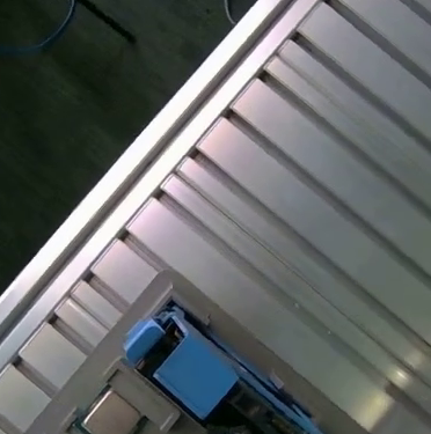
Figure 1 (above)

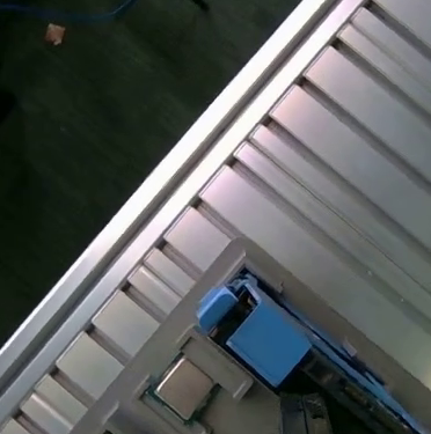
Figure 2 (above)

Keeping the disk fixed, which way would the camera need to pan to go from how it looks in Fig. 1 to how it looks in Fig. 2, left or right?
left
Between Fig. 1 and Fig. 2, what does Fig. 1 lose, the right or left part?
left
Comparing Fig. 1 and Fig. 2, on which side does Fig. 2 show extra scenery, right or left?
left
